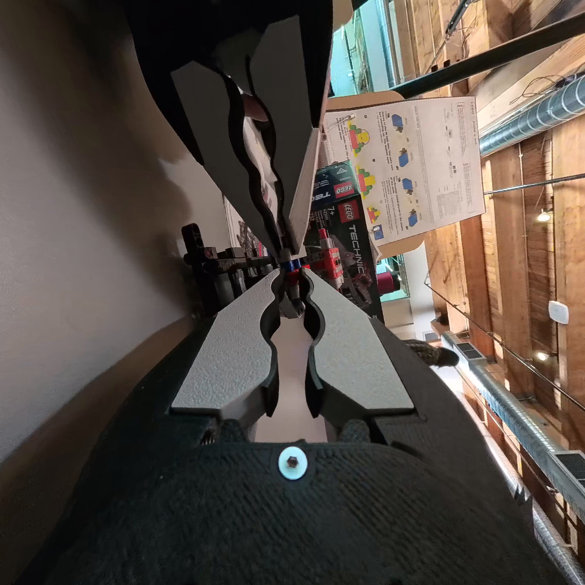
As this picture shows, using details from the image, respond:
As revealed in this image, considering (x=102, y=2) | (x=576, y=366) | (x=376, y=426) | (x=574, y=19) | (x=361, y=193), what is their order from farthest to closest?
(x=576, y=366)
(x=574, y=19)
(x=361, y=193)
(x=102, y=2)
(x=376, y=426)

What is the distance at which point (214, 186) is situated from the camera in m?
0.223

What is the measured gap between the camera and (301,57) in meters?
0.106

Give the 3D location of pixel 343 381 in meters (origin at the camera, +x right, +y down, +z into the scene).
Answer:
(0.015, 0.026, 0.070)

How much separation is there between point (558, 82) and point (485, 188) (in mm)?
2115

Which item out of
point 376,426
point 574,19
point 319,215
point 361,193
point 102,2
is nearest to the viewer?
point 376,426

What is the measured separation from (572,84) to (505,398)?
4083 mm

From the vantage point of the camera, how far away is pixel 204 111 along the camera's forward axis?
12.1 centimetres

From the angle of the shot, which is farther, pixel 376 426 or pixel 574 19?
pixel 574 19

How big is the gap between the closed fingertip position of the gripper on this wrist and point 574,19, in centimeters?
118.3

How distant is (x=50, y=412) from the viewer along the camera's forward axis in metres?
0.079

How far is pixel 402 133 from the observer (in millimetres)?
535

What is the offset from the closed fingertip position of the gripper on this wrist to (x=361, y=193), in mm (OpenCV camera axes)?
(148, -197, 375)

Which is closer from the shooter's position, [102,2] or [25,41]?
[25,41]

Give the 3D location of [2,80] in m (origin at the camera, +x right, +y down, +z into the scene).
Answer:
(-0.102, -0.074, 0.086)

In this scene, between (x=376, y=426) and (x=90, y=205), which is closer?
(x=376, y=426)

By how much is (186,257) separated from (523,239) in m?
5.179

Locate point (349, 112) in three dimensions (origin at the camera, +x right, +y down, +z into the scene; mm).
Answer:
(115, -365, 498)

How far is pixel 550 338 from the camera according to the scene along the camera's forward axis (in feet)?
12.225

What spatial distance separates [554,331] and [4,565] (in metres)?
5.320

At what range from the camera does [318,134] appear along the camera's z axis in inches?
4.78

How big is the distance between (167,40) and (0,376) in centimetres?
14.6

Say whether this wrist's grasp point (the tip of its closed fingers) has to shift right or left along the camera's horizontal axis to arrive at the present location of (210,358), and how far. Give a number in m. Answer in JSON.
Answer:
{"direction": "left", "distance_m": 0.026}

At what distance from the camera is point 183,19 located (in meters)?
0.107

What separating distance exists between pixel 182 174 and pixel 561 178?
3577 mm

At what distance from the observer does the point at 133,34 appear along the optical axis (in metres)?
0.111

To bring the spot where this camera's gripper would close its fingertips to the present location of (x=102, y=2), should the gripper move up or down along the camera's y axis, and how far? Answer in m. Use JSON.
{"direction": "up", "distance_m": 0.150}
